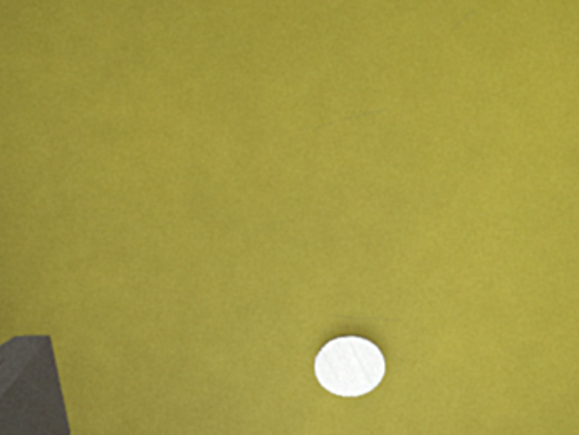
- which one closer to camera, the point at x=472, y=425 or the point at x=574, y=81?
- the point at x=574, y=81
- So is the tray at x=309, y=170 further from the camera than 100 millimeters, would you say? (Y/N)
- Y
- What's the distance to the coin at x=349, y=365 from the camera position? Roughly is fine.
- around 259 millimeters
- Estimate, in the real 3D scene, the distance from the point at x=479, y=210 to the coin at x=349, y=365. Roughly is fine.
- around 60 millimeters
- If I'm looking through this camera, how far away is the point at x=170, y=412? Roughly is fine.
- around 271 millimeters
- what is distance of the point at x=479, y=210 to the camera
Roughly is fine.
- around 240 millimeters
